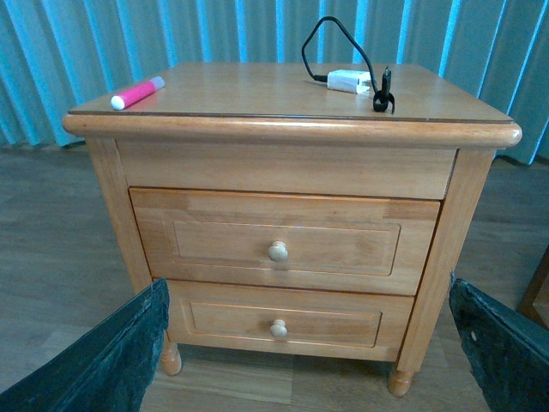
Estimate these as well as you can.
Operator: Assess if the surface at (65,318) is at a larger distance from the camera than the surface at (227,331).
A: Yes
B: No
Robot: A
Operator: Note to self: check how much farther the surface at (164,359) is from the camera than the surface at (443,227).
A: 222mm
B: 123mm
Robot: A
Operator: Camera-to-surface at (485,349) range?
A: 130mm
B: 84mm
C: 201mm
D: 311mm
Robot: B
